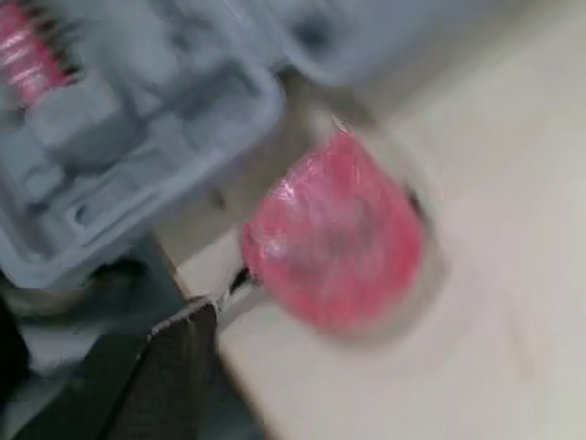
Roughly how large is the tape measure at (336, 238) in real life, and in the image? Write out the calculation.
Actual span: about 6.0 cm
Edge pixels: (279, 181), (399, 301)
Span in pixels = sqrt((399 - 279)^2 + (301 - 181)^2) = 170 px
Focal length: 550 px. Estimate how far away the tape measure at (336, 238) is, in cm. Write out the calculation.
Depth = focal length * actual span / span in pixels = 550 * 6.0 / 170 = 19.4 cm
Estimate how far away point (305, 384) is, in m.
0.197
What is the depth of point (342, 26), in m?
0.204
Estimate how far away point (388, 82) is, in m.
0.202
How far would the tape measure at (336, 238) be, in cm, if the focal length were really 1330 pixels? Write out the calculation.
Depth = focal length * actual span / span in pixels = 1330 * 6.0 / 170 = 46.9 cm
